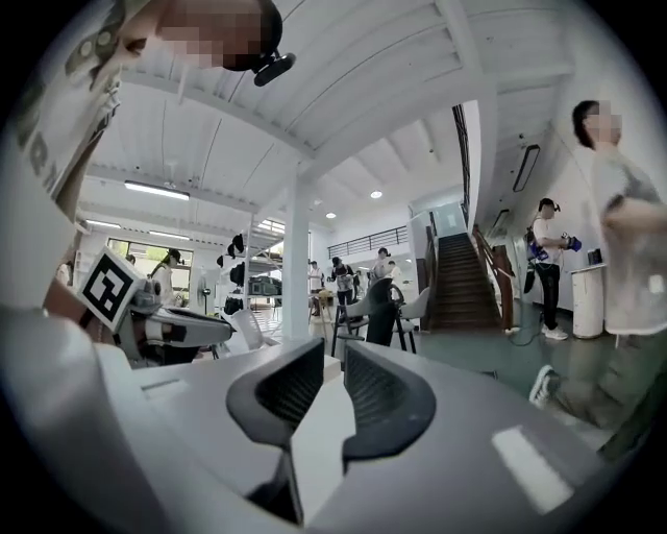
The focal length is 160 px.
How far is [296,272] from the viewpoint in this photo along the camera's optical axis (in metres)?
1.792

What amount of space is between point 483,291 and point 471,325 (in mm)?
920

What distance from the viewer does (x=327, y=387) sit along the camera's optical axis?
413 millimetres

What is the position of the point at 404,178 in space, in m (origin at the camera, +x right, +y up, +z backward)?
(2.851, 3.565, -5.967)

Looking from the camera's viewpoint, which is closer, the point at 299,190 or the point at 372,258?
the point at 299,190

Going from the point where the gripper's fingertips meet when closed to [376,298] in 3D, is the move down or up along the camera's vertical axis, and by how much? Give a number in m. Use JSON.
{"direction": "down", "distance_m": 0.134}

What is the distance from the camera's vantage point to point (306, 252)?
1939 mm

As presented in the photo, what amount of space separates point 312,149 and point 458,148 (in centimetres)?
581.9

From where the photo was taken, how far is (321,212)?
7.129m

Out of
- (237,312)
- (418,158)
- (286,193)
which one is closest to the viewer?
(237,312)

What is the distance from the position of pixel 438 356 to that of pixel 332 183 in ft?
19.804

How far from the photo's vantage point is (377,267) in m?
2.975

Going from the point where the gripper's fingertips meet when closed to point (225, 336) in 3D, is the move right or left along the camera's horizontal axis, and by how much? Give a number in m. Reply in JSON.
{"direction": "left", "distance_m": 0.126}

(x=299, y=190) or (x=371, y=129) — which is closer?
(x=371, y=129)

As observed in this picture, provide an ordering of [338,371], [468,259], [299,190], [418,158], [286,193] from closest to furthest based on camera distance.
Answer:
[338,371], [299,190], [286,193], [468,259], [418,158]

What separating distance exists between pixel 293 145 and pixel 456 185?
702.1cm

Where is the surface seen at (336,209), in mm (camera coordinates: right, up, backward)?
(-99, 2458, -7050)

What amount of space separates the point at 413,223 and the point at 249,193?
322.5cm

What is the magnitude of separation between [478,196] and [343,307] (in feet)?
10.381

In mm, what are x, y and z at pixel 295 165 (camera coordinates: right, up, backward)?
(-628, 1420, -2046)

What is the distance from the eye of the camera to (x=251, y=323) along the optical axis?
4.612 ft

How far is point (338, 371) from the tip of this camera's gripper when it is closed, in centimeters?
50.0

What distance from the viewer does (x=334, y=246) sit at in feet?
24.680

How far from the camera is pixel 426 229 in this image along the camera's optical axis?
4.178 meters

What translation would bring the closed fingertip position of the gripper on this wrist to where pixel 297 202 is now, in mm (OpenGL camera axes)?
(-523, 825, -1829)

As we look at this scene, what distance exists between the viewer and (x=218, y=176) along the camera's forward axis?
1993 millimetres

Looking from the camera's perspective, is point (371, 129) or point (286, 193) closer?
point (371, 129)
